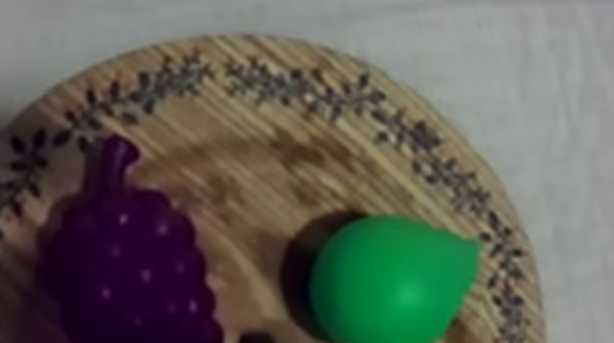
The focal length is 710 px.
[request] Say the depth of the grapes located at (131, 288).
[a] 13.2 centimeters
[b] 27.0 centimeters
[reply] b
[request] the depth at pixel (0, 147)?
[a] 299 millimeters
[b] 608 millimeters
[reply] a
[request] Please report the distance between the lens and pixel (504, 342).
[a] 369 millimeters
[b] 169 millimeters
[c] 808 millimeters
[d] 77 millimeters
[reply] a
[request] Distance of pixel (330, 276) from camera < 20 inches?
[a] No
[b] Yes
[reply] b
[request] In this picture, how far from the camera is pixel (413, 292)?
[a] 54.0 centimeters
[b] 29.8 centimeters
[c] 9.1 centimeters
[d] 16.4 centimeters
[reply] b
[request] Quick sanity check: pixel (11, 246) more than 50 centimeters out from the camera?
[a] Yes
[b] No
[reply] b
